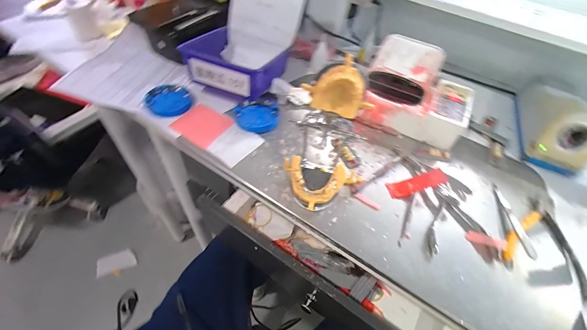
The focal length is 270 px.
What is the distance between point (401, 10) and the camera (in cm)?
65.5

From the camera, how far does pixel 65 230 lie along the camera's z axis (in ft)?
3.800

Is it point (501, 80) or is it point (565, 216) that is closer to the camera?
point (565, 216)

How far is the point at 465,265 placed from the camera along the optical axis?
0.335 meters

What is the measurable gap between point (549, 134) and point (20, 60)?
1.195 meters

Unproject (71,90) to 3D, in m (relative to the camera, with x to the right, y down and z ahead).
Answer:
(-0.404, -0.136, 0.485)

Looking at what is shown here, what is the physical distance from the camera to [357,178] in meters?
0.403

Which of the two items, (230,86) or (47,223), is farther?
(47,223)

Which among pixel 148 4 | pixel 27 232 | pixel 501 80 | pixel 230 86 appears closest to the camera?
pixel 230 86

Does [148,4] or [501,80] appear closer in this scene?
[148,4]

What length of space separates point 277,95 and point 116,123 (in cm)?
45.5

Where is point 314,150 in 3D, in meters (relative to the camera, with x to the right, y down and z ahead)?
(0.034, -0.023, 0.429)

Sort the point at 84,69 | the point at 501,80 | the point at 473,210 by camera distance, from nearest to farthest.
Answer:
the point at 473,210
the point at 84,69
the point at 501,80

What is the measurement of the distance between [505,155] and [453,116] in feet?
0.431

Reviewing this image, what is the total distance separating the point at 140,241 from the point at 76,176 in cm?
47.4

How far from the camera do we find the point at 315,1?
1.999 feet

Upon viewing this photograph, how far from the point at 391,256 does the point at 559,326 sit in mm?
195

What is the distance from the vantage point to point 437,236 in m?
0.354

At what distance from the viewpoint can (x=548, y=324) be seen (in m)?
0.303

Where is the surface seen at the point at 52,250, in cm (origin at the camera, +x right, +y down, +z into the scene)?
(-102.8, 36.3, 113.5)

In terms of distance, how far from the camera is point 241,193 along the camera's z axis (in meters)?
0.533

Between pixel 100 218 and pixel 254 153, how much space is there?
46.47 inches

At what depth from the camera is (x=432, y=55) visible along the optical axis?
0.556m
